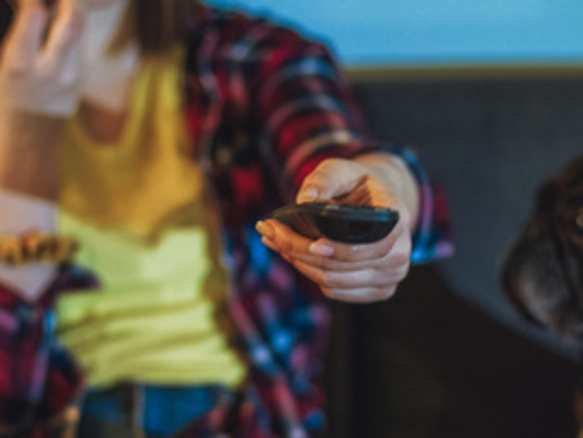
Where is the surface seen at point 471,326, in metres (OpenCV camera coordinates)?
(0.26, 0.15, 1.48)

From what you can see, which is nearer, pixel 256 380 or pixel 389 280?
pixel 389 280

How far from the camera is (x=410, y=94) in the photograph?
1534 mm

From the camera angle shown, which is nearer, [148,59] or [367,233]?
[367,233]

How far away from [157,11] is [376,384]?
596mm

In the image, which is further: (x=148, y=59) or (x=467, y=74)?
(x=467, y=74)

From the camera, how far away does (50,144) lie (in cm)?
125

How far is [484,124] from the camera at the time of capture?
153 cm

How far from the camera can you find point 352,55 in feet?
5.75

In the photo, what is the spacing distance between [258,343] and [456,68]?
724mm

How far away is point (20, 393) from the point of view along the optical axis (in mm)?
1212

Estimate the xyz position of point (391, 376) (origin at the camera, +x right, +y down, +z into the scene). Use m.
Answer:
(0.14, 0.23, 1.47)

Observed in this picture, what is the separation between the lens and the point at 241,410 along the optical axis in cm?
123

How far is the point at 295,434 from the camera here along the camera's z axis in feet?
4.06

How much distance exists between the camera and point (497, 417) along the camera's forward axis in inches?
57.6

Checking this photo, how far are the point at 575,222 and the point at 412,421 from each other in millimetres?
455

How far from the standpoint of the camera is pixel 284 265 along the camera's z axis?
1310mm

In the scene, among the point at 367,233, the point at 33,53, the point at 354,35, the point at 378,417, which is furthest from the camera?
the point at 354,35

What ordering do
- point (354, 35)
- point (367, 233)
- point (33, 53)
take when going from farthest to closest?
point (354, 35) → point (33, 53) → point (367, 233)

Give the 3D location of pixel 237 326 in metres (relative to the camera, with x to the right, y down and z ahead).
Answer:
(-0.07, 0.13, 1.28)

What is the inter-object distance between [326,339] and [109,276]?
30cm

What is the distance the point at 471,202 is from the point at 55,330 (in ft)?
2.02

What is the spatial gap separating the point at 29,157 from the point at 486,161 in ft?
2.15
